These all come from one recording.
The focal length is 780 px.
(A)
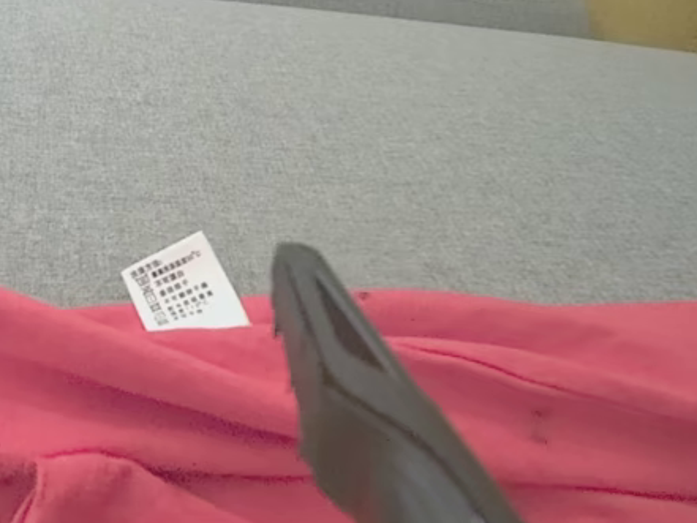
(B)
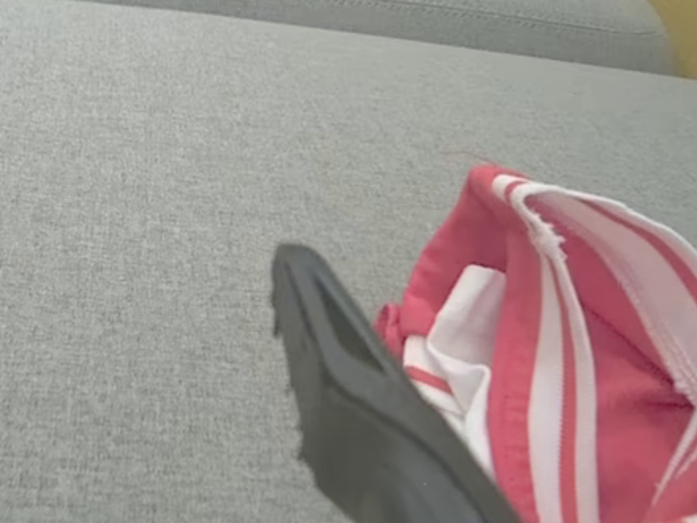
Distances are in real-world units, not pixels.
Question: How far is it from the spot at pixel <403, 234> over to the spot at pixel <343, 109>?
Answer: 9.0 cm

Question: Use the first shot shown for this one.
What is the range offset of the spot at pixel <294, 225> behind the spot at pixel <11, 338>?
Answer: 10.3 cm

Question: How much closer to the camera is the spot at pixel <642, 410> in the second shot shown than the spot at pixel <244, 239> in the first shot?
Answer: 4.8 cm

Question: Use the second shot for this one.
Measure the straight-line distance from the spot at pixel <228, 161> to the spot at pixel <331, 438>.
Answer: 22.3 cm

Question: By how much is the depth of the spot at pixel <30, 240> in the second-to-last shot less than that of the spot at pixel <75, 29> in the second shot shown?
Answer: 14.3 cm

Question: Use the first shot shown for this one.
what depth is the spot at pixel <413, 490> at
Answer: 7.6 cm

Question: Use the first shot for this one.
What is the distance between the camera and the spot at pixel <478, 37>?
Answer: 46.2 cm

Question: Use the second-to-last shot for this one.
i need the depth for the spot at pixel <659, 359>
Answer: 22.6 cm

